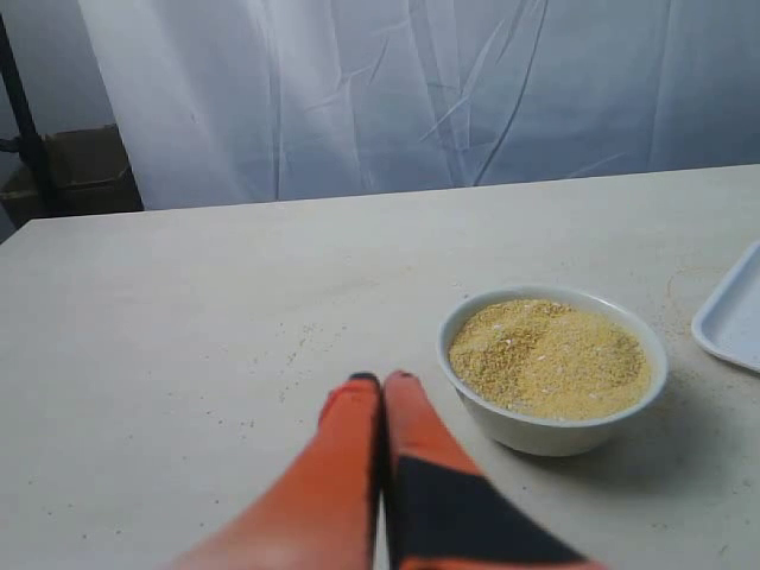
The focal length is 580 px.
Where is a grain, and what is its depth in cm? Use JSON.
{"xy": [539, 356], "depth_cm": 35.4}
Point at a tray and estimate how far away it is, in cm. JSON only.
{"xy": [727, 323], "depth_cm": 42.7}
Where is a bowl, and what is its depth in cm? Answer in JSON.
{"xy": [537, 436], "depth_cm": 30.1}
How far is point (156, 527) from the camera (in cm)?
32.5
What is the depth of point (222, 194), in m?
0.817
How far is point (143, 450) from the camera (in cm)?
37.4
